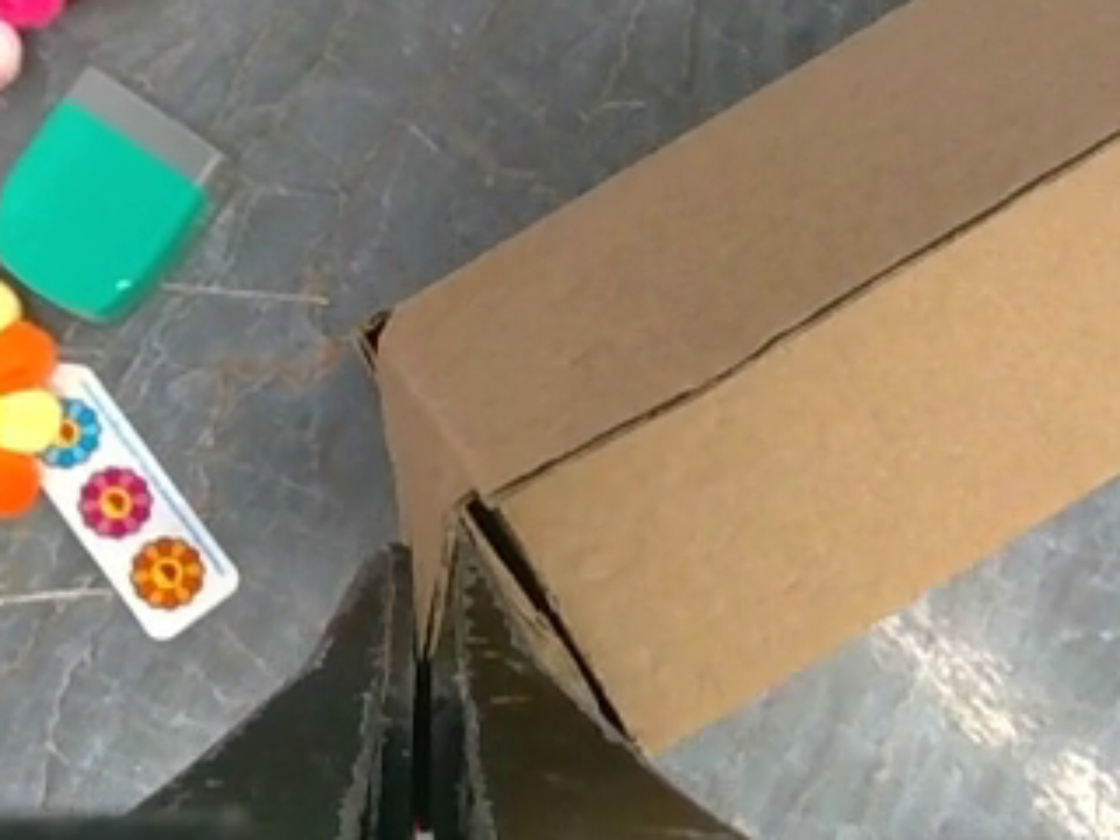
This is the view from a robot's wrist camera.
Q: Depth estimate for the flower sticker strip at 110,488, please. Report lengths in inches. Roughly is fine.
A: 13 in
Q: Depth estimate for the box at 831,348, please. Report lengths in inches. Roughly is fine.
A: 6 in
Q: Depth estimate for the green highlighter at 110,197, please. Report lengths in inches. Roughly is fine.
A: 13 in
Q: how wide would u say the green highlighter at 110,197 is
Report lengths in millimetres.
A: 44 mm
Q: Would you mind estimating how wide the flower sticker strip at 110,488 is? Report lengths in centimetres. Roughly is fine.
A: 3 cm
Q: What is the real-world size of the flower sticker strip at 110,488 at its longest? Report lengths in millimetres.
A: 58 mm
